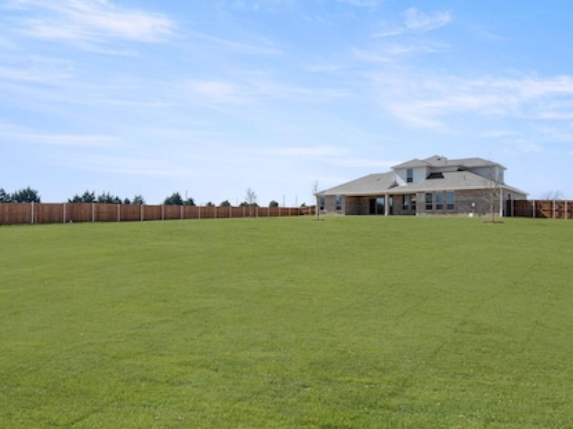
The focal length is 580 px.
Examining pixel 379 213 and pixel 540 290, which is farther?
pixel 379 213

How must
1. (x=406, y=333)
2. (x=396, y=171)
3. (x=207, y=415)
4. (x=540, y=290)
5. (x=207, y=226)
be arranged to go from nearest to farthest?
(x=207, y=415), (x=406, y=333), (x=540, y=290), (x=207, y=226), (x=396, y=171)

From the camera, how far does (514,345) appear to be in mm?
6299

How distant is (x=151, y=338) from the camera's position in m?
6.32

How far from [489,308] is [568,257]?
301 inches

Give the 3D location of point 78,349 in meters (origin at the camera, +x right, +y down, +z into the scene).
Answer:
(-2.11, 1.37, 5.85)

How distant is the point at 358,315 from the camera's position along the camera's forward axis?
769cm

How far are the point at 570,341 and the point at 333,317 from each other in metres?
2.76

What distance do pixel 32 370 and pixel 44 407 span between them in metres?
0.99

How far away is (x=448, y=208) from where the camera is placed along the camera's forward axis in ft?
142

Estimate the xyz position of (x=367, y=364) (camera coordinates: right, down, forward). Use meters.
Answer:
(0.76, 1.41, 5.44)

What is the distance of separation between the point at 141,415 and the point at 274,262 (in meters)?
9.01

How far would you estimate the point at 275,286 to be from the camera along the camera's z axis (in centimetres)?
985

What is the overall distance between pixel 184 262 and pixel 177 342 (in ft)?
23.4

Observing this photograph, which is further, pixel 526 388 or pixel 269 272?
pixel 269 272

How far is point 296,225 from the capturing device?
26.7m

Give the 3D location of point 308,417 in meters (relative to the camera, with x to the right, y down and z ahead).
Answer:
(0.16, 1.46, 4.19)

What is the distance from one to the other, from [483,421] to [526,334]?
2.97m

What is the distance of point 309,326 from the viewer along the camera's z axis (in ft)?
23.0

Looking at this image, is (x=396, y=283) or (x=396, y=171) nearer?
(x=396, y=283)

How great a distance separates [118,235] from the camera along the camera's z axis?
21.4m

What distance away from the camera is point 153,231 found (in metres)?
23.6

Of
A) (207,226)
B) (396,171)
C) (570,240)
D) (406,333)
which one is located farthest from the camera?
(396,171)
